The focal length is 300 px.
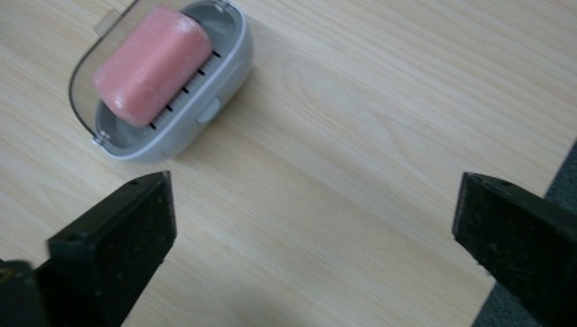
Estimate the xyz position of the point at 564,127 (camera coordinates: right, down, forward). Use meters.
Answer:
(0.217, -0.028, 0.231)

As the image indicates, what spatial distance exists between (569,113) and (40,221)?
43.4 cm

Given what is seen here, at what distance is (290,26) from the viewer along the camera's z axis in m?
0.25

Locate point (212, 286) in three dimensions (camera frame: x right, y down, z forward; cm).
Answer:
(-5.9, 9.7, 23.1)

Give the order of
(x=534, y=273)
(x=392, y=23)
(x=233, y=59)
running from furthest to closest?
(x=392, y=23) → (x=233, y=59) → (x=534, y=273)

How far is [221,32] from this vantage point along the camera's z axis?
0.701 feet

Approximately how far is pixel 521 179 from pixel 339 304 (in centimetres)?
17.2

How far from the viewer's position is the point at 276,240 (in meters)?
0.23

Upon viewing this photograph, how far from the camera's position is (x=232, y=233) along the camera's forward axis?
234 mm

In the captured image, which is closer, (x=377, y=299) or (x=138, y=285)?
(x=138, y=285)

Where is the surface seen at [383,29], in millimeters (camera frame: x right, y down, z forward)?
(79, -111, 245)

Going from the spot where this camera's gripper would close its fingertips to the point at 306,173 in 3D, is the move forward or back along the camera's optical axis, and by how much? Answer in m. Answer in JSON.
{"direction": "forward", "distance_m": 0.124}

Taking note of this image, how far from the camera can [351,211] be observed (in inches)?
9.14

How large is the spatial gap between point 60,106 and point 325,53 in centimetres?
22.9

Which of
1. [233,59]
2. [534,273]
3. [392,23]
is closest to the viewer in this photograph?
[534,273]

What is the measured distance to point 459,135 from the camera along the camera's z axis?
0.768 ft

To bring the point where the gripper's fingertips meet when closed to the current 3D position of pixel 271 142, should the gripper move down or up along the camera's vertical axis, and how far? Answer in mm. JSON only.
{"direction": "up", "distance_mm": 23}

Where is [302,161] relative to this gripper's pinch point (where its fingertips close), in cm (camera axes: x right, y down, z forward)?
(0.3, -0.8, 12.5)

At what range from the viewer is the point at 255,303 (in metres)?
0.23

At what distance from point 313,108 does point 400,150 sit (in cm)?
7.7

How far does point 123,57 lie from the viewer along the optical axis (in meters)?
0.19

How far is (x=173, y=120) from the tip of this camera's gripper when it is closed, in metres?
0.12

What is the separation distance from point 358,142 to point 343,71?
0.06 metres

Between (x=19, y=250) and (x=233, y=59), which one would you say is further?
(x=19, y=250)

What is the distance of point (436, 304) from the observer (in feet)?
0.73

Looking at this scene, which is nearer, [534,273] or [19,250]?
[534,273]

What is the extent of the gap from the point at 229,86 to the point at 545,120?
246 mm
